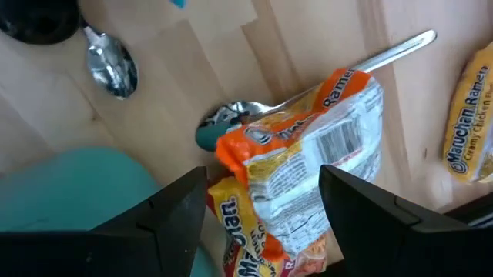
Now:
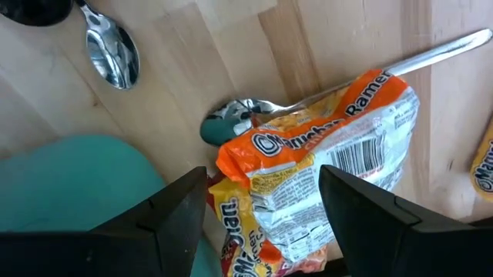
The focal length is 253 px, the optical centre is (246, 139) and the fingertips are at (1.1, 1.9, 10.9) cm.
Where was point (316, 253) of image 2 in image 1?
[317, 249]
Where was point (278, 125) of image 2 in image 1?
[265, 123]
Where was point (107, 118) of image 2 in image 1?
[104, 131]
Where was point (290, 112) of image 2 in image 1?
[274, 112]
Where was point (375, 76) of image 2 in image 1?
[343, 72]
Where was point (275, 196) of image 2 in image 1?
[271, 183]
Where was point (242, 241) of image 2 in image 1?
[244, 241]
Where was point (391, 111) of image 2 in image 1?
[361, 97]
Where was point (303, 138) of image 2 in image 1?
[288, 130]
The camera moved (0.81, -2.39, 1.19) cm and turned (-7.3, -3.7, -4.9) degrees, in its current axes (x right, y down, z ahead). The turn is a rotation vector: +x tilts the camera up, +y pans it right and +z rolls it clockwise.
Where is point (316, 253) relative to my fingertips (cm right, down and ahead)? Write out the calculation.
Match in image 1: (317, 249)
Lens distortion: small
With the camera's turn undone = (317, 249) rotated by (7.3, 3.7, 4.9) degrees = (323, 220)
Parallax in y = 220 − 253 = -33 px
Pixels from centre = 220 − 139 = 81 px
Depth = (focal length × move down − pixels from centre × move ahead) / parallax = (253 × (-2.39) − 81 × 1.19) / (-33) = (-604.67 − 96.39) / (-33) = -701.06 / (-33) = 21.2 cm
Right of the camera ≈ 6.0 cm
Down from the camera ≈ 9.7 cm
Offset = (right, down, depth) − fingertips = (6.0, 9.7, 21.2) − (1.1, 1.9, 10.9) = (4.9, 7.8, 10.3) cm
Is that point where the fingertips would close? no
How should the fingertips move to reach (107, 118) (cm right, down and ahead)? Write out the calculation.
Match in image 1: (104, 131)
Lens distortion: small
With the camera's turn undone = (104, 131) rotated by (7.3, 3.7, 4.9) degrees = (125, 88)
Parallax in y = 88 − 118 = -30 px
Pixels from centre = 88 − 139 = -51 px
Depth = (focal length × move down − pixels from centre × move ahead) / parallax = (253 × (-2.39) − (-51) × 1.19) / (-30) = (-604.67 − (-60.69)) / (-30) = -543.98 / (-30) = 18.1 cm
Right of the camera ≈ -10.1 cm
Down from the camera ≈ -1.5 cm
Offset = (right, down, depth) − fingertips = (-10.1, -1.5, 18.1) − (1.1, 1.9, 10.9) = (-11.2, -3.4, 7.2) cm
Is that point where the fingertips would close? no
